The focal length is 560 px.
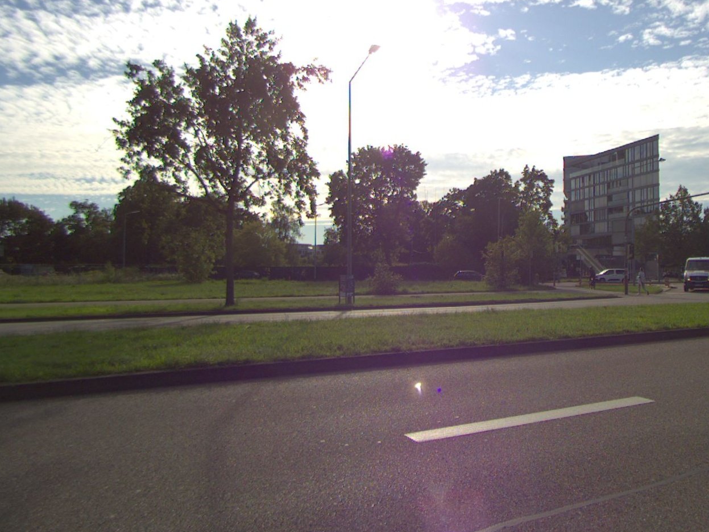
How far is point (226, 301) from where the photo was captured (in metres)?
22.1

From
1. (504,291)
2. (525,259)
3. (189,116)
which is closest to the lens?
(189,116)

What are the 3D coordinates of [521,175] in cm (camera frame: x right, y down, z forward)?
(2334, -1216, 7596)

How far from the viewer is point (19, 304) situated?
22.3 m

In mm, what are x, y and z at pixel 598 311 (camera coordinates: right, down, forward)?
(5747, 1040, 12691)

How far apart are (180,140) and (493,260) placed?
23366 millimetres

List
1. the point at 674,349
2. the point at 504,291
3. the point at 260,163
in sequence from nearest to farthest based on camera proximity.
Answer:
the point at 674,349 → the point at 260,163 → the point at 504,291

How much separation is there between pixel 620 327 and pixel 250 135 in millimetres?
17131

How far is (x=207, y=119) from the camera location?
23.8m

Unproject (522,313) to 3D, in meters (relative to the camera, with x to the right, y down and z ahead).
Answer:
(3.73, 1.02, 12.09)

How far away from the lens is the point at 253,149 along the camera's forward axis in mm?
23750

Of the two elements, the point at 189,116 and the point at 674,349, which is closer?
the point at 674,349

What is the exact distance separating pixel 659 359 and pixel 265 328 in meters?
6.28

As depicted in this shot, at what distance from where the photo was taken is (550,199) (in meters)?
75.3

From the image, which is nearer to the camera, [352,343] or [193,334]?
[352,343]

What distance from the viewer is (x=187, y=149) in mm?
23099

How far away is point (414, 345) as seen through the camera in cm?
824

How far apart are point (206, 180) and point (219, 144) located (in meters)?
1.45

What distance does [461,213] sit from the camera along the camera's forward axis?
78.5m

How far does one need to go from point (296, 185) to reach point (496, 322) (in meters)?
14.5

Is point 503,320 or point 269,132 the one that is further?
point 269,132

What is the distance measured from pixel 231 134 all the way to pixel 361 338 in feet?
51.2

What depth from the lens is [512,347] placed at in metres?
8.89
